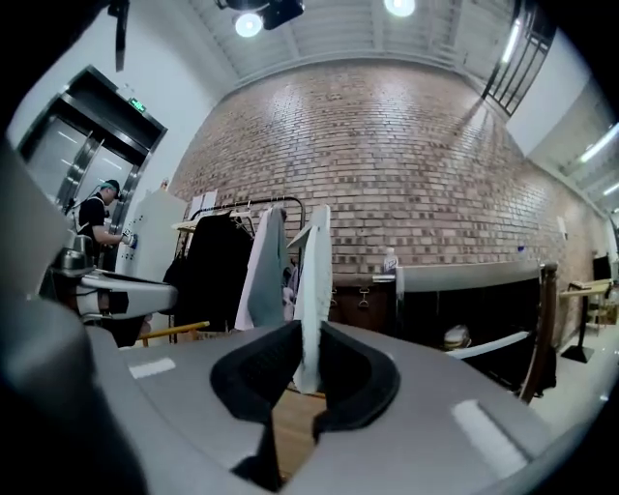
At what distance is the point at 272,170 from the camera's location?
1237 millimetres

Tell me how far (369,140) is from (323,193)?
71.1 centimetres

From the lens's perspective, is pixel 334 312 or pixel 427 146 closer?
pixel 334 312

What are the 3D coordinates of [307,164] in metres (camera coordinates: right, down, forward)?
(-0.037, -0.701, 1.167)

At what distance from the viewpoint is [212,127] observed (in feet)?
6.146

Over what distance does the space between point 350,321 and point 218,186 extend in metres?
1.731

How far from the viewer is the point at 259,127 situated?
148.8cm

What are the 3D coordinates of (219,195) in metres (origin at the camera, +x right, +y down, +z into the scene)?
(-0.959, -0.522, 1.329)

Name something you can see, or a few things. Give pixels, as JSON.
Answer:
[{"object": "slipper", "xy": [313, 281]}]

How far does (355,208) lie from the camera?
98.6 centimetres

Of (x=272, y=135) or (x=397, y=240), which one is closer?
(x=397, y=240)

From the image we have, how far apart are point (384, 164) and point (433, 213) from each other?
1.752 ft

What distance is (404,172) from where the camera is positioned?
3.177ft

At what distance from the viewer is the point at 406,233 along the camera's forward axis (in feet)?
2.857

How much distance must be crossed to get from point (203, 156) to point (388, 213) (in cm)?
246.7

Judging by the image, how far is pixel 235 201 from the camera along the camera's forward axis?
1.250m

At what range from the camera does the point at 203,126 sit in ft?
6.642

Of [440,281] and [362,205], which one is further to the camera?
[362,205]
